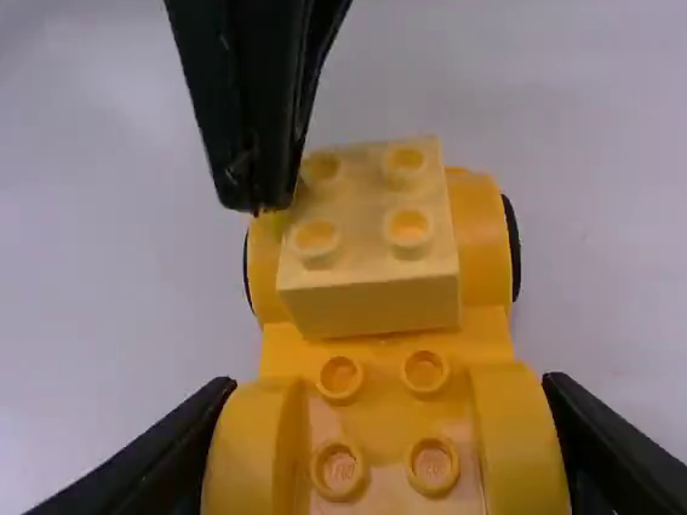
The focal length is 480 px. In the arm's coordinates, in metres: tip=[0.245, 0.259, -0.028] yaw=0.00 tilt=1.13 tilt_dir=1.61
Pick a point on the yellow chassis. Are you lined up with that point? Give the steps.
Yellow chassis: at (389, 353)
Where the gripper would land if it went straight down: (392, 403)
Error right in the picture: about 0.000 m
Error up in the picture: about 0.008 m
Picture right, in the arm's axes = (cos(yaw), sin(yaw)) = (cos(0.00), sin(0.00)) = (1.000, 0.000)
Picture up, in the arm's axes = (-sin(yaw), cos(yaw)) = (0.000, 1.000)
Move = error right * picture right + error up * picture up = 0.000 * (1.000, 0.000) + 0.008 * (0.000, 1.000) = (0.000, 0.008) m
Target = tip + move = (0.245, 0.259) + (0.000, 0.008) = (0.245, 0.267) m
Distance to move = sqrt(0.000^2 + 0.008^2) = 0.008 m
Lined up (within 0.02 m)? 0.008 < 0.02, so yes
